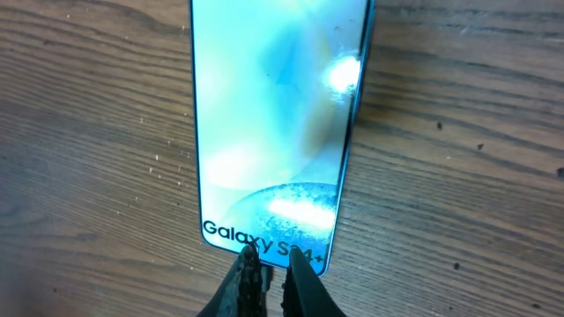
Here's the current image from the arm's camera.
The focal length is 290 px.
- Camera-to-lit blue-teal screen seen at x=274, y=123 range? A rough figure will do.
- 13 centimeters.
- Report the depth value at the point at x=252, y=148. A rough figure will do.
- 13 centimeters.
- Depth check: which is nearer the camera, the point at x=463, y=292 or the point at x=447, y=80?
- The point at x=447, y=80.
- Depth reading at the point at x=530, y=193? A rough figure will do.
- 11 centimeters.
